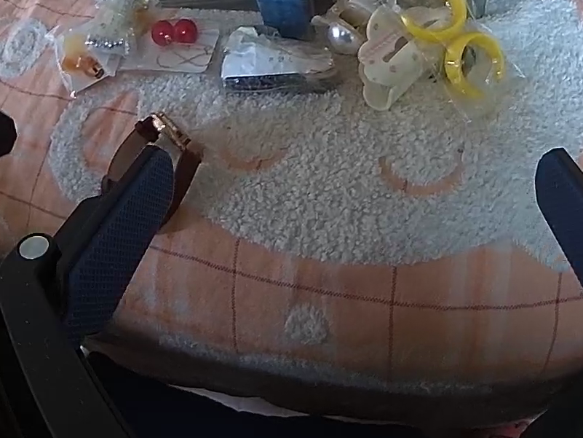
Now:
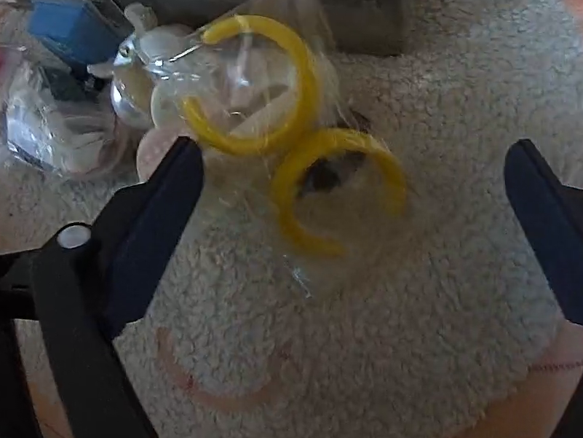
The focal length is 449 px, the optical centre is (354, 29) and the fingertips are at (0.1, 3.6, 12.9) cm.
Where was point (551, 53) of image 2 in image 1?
[559, 9]
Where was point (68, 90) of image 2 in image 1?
[288, 37]
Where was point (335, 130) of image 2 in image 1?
[472, 31]
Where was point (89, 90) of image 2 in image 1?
[304, 36]
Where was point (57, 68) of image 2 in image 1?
[271, 28]
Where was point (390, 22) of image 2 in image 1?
out of view
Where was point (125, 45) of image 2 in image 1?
[331, 8]
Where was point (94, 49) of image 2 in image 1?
[306, 13]
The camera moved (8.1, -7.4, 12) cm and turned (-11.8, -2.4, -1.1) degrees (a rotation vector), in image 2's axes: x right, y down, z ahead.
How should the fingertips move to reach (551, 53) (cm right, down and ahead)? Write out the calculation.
In image 1: (559, 9)
Lens distortion: significant, but it mostly cancels in the depth
Corrected for the turn = (559, 9) rotated by (11.8, 2.4, 1.1) degrees = (590, -83)
Disparity in y = -83 − 53 = -136 px
Pixels from centre = -83 − 29 = -112 px
Depth = (focal length × move down − pixels from centre × move ahead) ÷ disparity = (449 × (-7.4) − (-112) × 12) ÷ (-136) = (-3322.6 − (-1344)) ÷ (-136) = -1978.6 ÷ (-136) = 14.5 cm
Right of the camera ≈ 6.9 cm
Down from the camera ≈ 0.8 cm
From the fingertips = (right, down, depth) − fingertips = (6.9, 0.8, 14.5) − (0.1, 3.6, 12.9) = (6.8, -2.8, 1.6) cm
Would the fingertips close on that exact spot? no
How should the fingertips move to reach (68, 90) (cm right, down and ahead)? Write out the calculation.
In image 1: (288, 37)
Lens distortion: too large to triangulate
Estimated depth ≈ 14.6 cm
Right of the camera ≈ -11.0 cm
Down from the camera ≈ 2.3 cm
From the fingertips = (right, down, depth) − fingertips = (-11.0, 2.3, 14.6) − (0.1, 3.6, 12.9) = (-11.1, -1.3, 1.7) cm
Would the fingertips close on that exact spot? no
